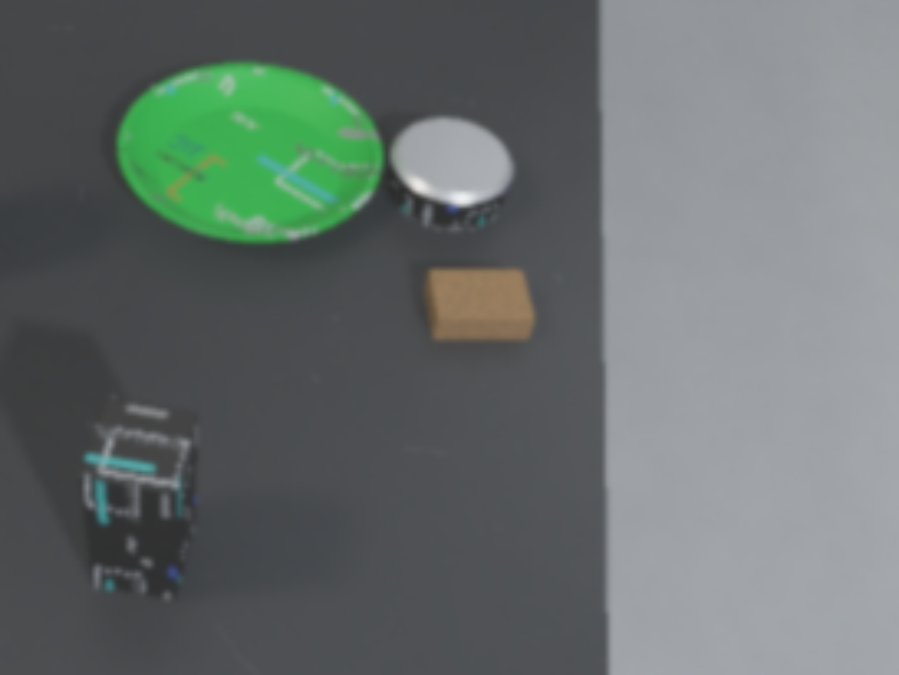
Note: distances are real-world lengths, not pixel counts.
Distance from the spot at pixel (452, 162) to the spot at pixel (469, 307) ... 11.9 centimeters
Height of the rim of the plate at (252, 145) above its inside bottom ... 1.9 centimeters
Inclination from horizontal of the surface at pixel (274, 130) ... 1°
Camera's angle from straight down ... 41°
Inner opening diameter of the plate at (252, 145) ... 17.2 centimeters
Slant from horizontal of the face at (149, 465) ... 0°
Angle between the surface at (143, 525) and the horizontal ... 90°
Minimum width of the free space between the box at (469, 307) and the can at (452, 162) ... 5.1 centimeters
